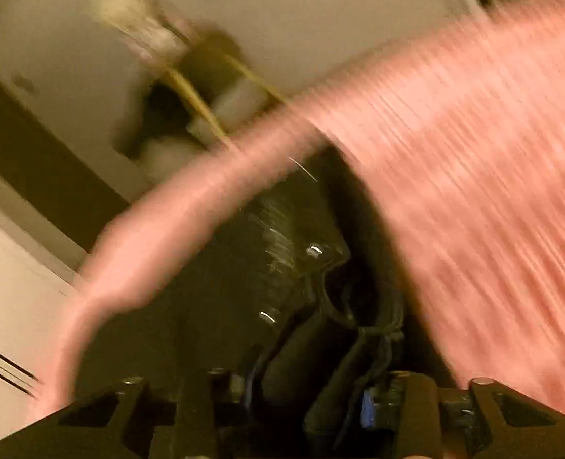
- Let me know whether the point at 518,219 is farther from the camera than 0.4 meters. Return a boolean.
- False
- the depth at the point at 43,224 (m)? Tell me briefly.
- About 2.66 meters.
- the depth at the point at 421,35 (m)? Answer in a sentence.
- That's 1.46 meters.
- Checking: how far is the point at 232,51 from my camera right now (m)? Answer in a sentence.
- It's roughly 1.69 meters from the lens.
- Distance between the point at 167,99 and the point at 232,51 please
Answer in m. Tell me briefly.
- Around 0.39 meters, point to point.
